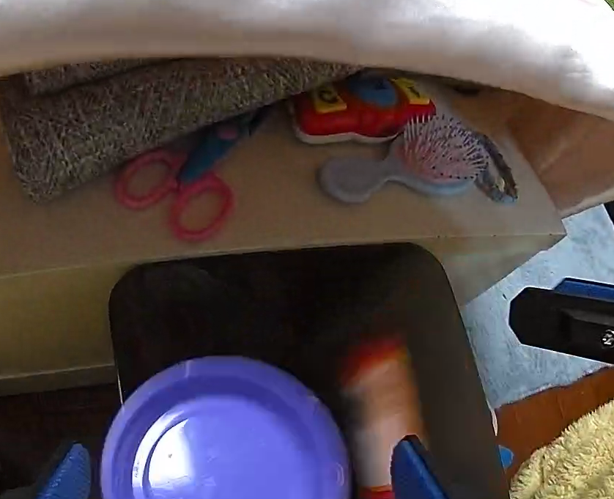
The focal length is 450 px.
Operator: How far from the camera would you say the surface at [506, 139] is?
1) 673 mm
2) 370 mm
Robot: 2
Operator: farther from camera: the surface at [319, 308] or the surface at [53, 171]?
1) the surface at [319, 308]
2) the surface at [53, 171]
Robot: 1
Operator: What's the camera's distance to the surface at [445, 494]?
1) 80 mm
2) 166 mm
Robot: 1
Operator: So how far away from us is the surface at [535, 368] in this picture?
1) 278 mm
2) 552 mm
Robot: 2
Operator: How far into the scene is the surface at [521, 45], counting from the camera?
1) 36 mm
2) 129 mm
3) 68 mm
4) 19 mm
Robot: 2
